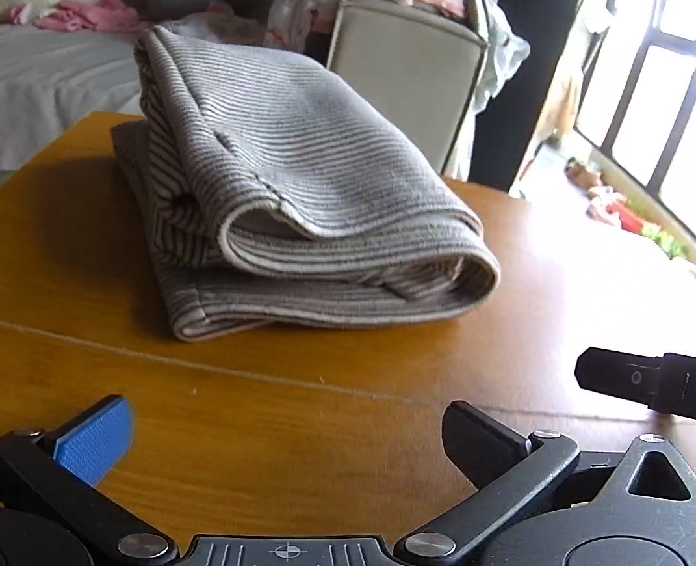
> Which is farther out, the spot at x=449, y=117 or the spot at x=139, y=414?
The spot at x=449, y=117
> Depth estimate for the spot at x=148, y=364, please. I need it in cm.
16.8 centimetres
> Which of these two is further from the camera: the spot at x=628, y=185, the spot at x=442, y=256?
The spot at x=628, y=185
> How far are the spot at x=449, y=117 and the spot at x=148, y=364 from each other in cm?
69.7 centimetres
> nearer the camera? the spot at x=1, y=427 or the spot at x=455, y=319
The spot at x=1, y=427
